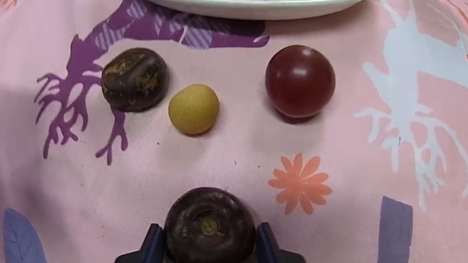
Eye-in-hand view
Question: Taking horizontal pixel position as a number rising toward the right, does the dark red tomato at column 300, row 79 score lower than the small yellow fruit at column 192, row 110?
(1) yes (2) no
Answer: (2)

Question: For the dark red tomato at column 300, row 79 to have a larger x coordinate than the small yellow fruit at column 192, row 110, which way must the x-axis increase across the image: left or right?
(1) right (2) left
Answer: (1)

